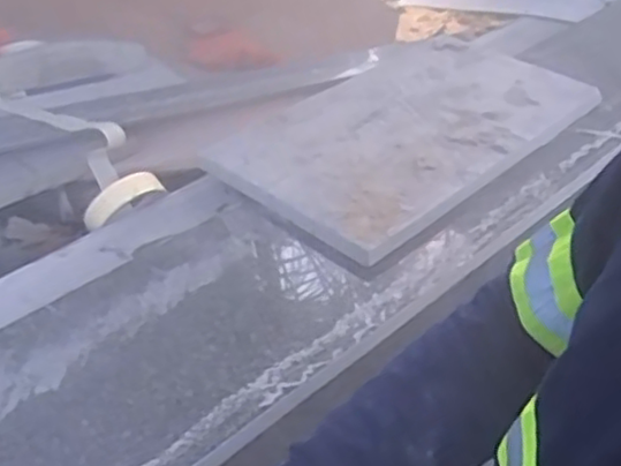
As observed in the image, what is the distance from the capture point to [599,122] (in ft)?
2.789

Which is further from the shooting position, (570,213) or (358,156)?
(358,156)

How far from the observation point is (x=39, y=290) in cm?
68.2

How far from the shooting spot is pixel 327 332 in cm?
59.8

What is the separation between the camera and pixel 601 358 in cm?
25.9

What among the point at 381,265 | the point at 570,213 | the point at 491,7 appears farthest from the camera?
the point at 491,7

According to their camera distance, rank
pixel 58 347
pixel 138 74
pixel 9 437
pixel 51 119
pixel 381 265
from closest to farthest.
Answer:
pixel 9 437 → pixel 58 347 → pixel 381 265 → pixel 51 119 → pixel 138 74

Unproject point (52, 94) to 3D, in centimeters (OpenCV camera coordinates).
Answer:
(-31.5, -17.0, 93.3)

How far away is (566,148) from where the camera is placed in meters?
0.808

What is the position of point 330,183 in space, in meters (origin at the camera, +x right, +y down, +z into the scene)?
(0.020, -0.049, 0.738)

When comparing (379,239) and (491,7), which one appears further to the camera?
(491,7)

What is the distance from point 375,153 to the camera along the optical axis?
2.544 feet

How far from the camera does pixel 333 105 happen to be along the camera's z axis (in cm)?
85.2

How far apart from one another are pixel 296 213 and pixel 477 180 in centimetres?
19.0

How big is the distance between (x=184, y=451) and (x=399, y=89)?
0.532m

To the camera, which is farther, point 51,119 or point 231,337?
point 51,119

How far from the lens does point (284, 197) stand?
0.729 meters

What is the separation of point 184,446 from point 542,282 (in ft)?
0.897

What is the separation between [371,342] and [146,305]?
0.637 feet

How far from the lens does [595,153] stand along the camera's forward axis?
2.609ft

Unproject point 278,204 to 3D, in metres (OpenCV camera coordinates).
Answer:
(-0.031, -0.027, 0.728)

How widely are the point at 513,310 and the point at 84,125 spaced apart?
593 mm

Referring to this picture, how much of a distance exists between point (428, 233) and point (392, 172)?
0.283ft
